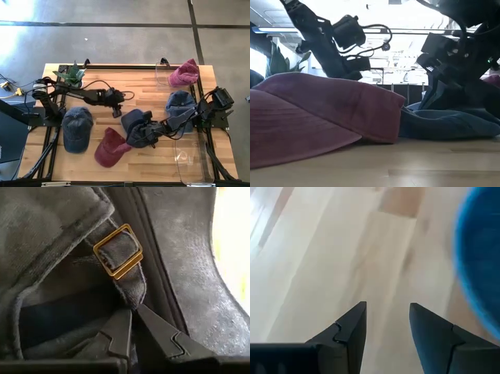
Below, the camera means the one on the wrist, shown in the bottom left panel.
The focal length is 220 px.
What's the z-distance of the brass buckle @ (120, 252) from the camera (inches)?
approx. 4.0 inches
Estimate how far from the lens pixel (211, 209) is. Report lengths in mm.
approx. 146 millimetres
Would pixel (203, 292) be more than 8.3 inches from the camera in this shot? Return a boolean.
false
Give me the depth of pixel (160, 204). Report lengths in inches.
approx. 5.2 inches
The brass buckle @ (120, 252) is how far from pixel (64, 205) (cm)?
approx. 3.5 centimetres
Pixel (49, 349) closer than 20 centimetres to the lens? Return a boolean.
true
